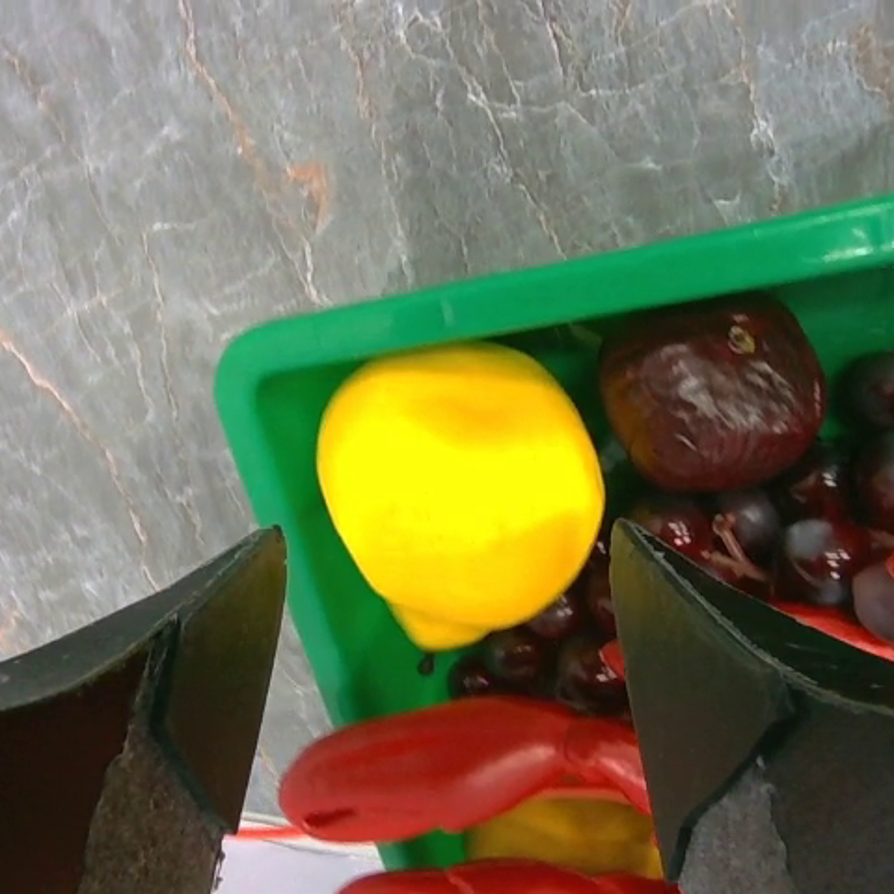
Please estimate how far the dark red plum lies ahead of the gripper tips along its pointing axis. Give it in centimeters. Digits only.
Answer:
3.0
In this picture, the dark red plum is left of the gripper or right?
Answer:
right
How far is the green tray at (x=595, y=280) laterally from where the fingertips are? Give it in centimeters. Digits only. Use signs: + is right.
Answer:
2.9
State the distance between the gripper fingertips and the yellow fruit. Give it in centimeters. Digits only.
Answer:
1.7
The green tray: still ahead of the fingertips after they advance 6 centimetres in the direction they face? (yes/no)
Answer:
no
